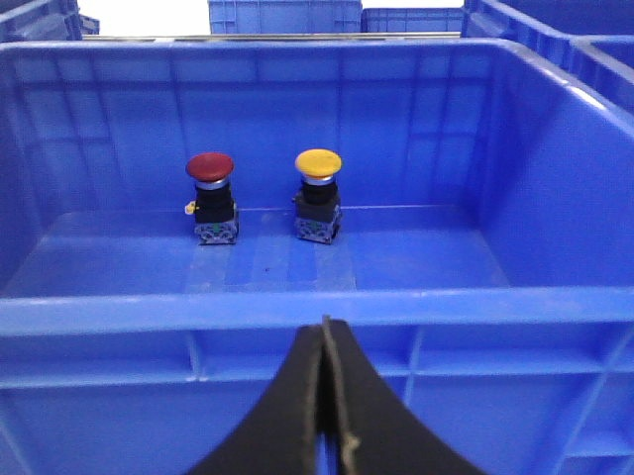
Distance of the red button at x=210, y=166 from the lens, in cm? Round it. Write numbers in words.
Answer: thirty-nine centimetres
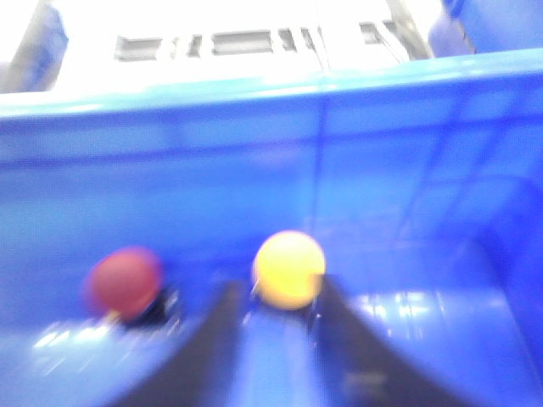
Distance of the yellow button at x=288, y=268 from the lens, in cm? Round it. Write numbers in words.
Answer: twenty-three centimetres
